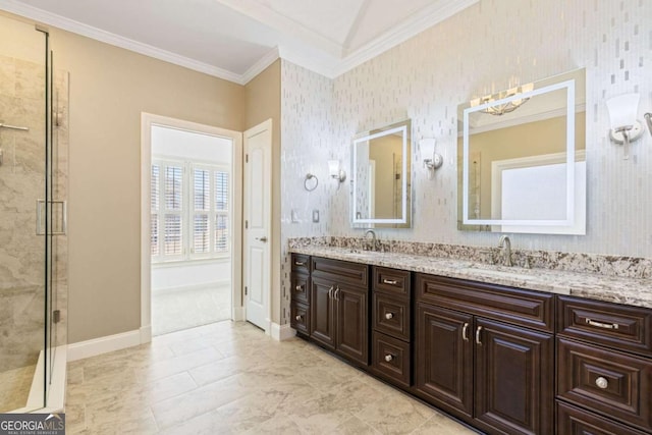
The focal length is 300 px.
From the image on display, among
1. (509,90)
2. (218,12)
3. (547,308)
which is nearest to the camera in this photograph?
(547,308)

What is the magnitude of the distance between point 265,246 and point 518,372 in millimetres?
2407

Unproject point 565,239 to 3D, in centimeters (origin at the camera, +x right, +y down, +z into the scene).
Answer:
(147, 14, 186)

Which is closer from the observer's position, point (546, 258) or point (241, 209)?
point (546, 258)

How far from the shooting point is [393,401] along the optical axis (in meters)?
2.03

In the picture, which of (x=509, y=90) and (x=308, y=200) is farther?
(x=308, y=200)

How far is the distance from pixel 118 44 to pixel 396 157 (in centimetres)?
282

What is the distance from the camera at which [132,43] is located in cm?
292

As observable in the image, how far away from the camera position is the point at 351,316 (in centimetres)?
248

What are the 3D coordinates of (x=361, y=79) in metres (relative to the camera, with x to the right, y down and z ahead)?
(0.37, -1.44, 3.19)

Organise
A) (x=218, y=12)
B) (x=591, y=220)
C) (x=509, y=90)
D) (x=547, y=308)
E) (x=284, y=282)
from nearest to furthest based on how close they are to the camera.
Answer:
(x=547, y=308)
(x=591, y=220)
(x=509, y=90)
(x=218, y=12)
(x=284, y=282)

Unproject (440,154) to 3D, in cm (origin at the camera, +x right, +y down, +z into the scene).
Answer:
(94, -52, 251)

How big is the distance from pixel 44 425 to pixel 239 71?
3.44m

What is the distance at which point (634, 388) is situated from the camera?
48.6 inches

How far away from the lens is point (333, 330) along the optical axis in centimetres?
265

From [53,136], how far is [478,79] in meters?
3.44

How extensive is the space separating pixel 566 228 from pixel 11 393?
3746mm

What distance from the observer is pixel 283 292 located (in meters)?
3.12

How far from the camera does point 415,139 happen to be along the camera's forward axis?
270 cm

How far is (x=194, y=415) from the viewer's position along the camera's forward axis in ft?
6.18

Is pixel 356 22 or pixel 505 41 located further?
pixel 356 22

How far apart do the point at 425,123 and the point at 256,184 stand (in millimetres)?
1888

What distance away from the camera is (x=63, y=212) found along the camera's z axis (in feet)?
8.39
